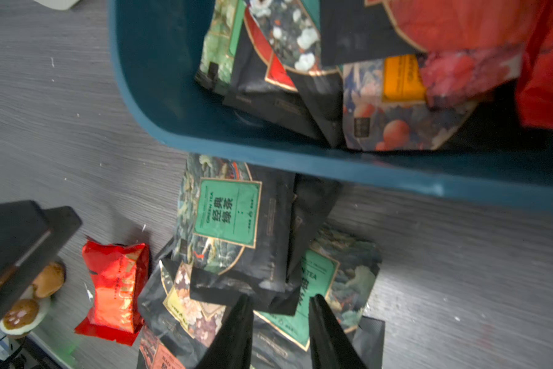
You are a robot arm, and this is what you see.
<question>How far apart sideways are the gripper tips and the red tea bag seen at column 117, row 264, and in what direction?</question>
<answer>14.4 cm left</answer>
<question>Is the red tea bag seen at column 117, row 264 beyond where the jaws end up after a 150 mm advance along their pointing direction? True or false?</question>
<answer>False</answer>
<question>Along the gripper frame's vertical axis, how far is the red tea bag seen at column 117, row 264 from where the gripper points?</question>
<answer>4.6 cm down</answer>
